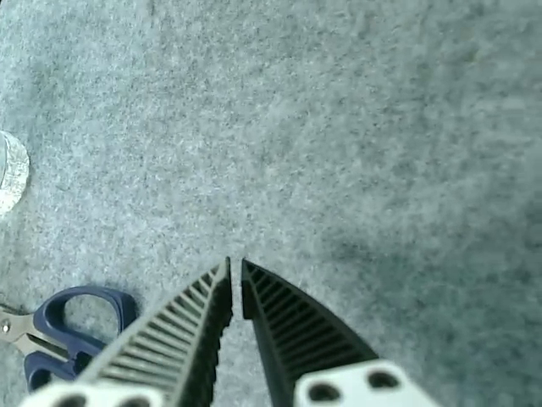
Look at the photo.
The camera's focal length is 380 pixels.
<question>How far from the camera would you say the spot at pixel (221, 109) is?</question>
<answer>17.0 centimetres.</answer>
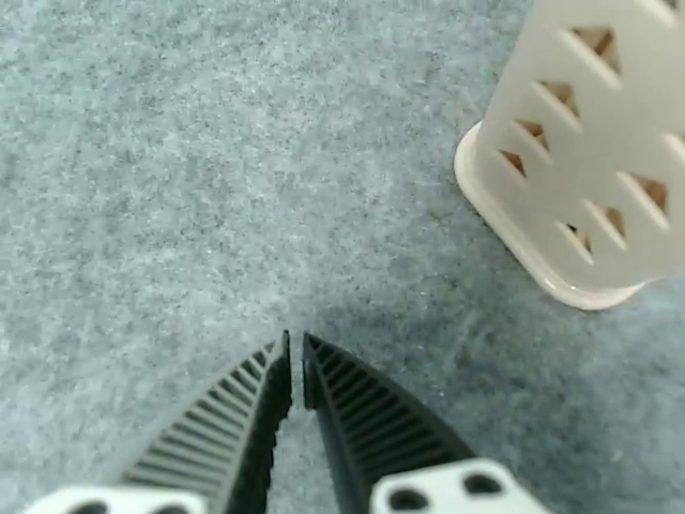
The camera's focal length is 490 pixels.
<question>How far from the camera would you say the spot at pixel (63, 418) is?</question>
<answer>16.2 centimetres.</answer>
